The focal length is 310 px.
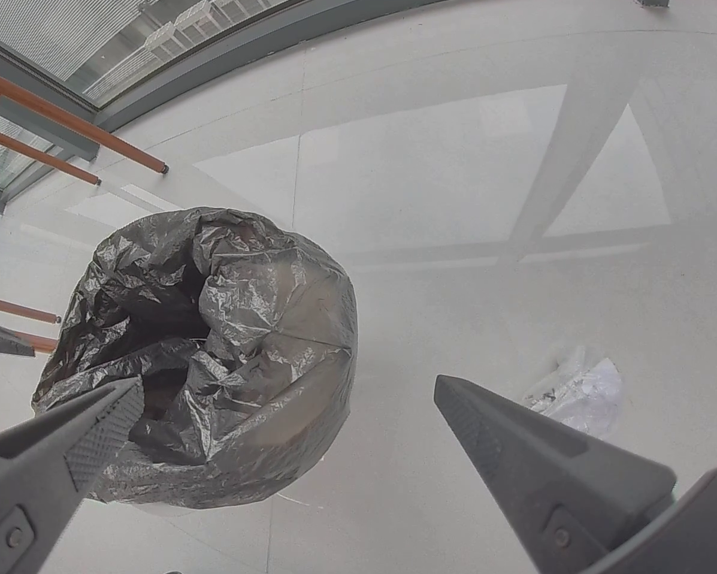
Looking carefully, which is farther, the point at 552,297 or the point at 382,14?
the point at 382,14

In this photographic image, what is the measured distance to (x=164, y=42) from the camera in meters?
0.483

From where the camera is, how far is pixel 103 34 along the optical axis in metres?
0.420

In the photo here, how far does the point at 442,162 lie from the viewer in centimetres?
39.1

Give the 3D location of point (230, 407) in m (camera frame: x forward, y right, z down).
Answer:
(0.136, -0.057, 0.059)

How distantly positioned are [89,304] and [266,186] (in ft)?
1.072

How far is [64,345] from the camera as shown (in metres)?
0.201

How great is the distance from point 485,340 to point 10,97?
0.776m

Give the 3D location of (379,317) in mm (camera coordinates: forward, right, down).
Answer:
(393, 26, 38)

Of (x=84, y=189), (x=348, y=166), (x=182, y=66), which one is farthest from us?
(x=84, y=189)

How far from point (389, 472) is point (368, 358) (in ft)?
0.465

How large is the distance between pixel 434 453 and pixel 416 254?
0.234m

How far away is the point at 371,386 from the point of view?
15.17 inches

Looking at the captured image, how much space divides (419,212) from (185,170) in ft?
1.550

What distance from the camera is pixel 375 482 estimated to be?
36.2 cm

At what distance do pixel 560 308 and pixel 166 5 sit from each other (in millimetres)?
863

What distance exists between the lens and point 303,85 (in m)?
0.476

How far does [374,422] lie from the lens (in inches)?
14.88

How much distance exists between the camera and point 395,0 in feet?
1.368

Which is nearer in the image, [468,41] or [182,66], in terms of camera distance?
[468,41]

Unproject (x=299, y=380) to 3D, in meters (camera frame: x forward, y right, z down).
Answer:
(0.140, -0.026, 0.043)

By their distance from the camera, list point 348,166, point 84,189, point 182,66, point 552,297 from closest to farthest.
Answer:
point 552,297 < point 348,166 < point 182,66 < point 84,189
